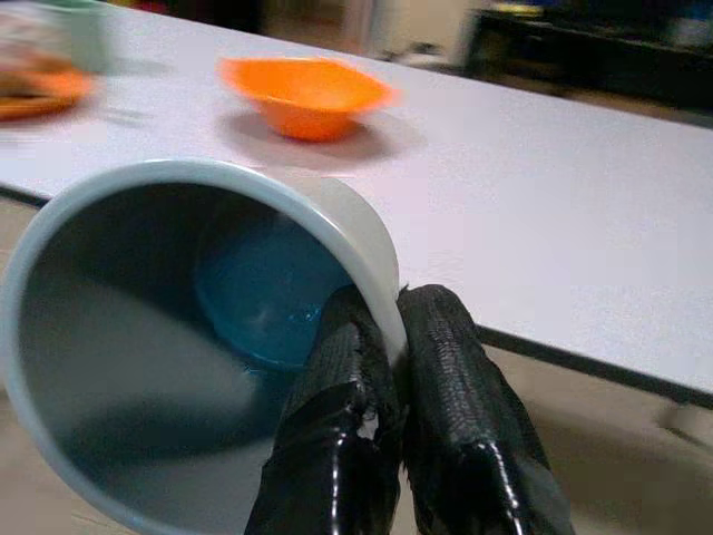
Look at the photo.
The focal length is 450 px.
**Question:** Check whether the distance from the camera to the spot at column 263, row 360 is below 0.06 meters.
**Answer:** no

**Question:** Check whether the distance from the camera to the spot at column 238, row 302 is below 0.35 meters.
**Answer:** yes

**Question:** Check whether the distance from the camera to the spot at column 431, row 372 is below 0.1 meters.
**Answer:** yes

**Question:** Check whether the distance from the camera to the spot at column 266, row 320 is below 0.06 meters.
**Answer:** no

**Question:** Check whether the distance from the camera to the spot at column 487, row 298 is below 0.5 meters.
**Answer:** yes

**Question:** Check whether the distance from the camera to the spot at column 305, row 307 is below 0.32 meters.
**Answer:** yes

